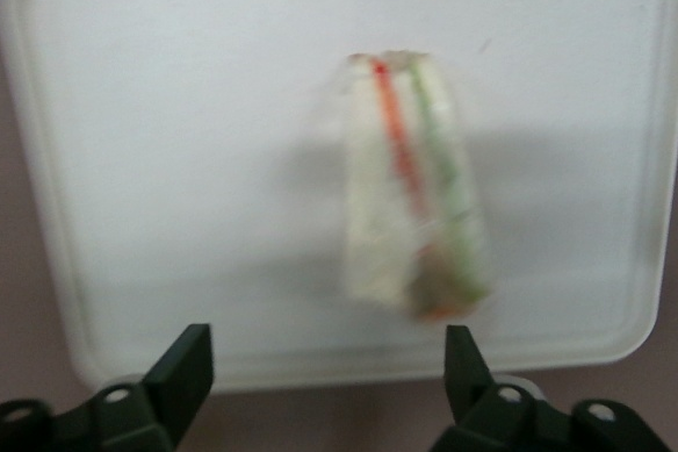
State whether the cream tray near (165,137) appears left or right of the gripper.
Left
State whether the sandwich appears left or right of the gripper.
Right
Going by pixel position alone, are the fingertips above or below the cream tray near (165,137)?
Below
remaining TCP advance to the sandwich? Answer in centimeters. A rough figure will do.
Around 12 cm
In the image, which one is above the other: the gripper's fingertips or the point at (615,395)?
The gripper's fingertips
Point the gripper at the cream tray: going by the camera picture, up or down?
Up
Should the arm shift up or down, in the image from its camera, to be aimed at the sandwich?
Up
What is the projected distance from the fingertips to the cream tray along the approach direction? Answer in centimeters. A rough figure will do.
Around 11 cm
